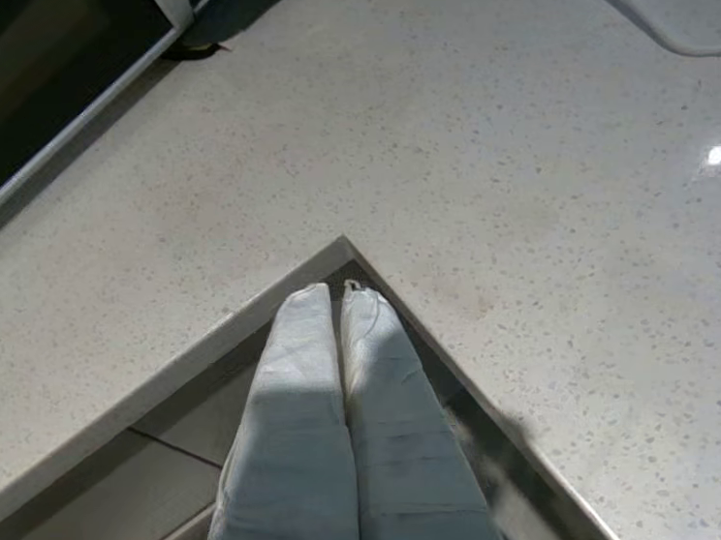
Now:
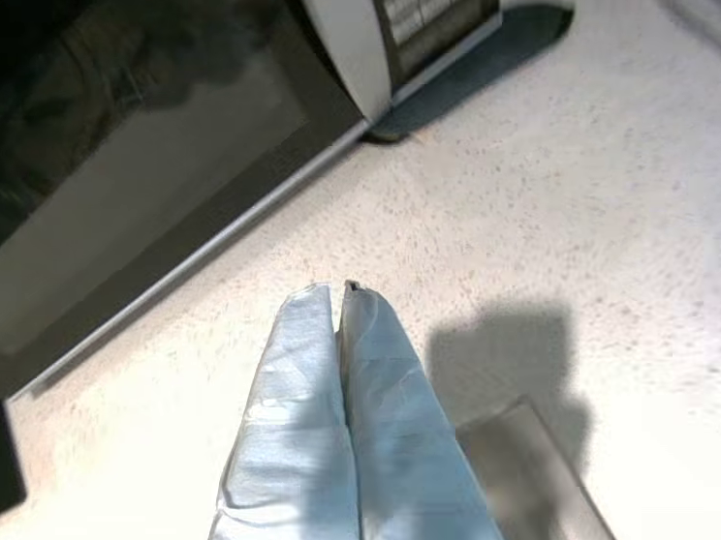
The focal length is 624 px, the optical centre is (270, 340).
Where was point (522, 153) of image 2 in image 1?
[317, 43]
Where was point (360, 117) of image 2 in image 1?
[168, 24]
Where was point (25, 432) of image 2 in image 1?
out of view
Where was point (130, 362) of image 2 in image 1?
out of view
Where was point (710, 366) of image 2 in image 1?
[493, 179]
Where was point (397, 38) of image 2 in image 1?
out of view
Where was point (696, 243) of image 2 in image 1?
[467, 86]
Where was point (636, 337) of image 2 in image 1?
[429, 169]
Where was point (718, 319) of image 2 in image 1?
[494, 141]
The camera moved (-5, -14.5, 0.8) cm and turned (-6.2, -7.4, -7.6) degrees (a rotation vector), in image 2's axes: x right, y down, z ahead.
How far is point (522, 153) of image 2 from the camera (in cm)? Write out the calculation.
Match in image 1: (317, 43)
Lens distortion: small
Without the rotation = (317, 43) rotated by (6.2, 7.4, 7.6) degrees = (452, -37)
Disparity in y = -37 - 153 = -190 px
Pixels from centre = -37 - 340 = -377 px
Depth = (focal length · move down - pixels from centre · move ahead) / disparity = (624 · (-14.5) - (-377) · 0.8) / (-190) = (-9048 - (-301.6)) / (-190) = -8746.4 / (-190) = 46.0 cm
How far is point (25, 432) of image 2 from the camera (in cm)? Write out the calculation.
Match in image 1: out of view, so can't triangulate
Estimated depth ≈ 54.6 cm
